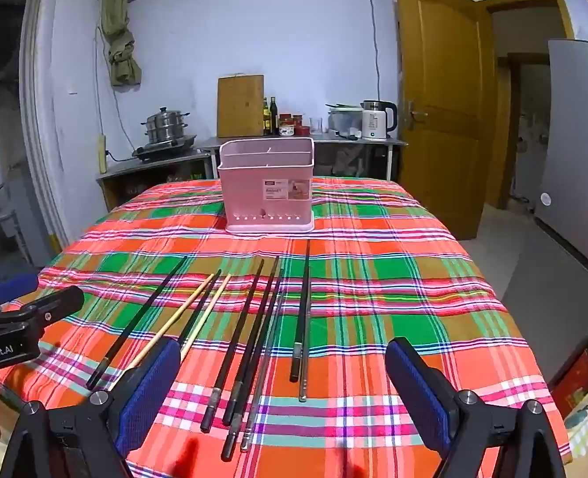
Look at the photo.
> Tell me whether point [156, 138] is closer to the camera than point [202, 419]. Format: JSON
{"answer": false}
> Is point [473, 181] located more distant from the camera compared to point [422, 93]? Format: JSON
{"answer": true}
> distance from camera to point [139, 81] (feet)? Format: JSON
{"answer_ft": 4.9}
